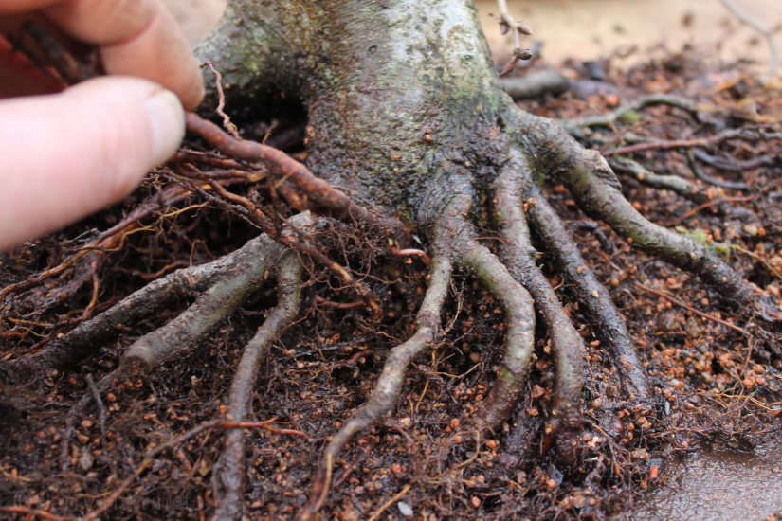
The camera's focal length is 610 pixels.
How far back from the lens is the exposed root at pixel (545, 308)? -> Around 132 millimeters
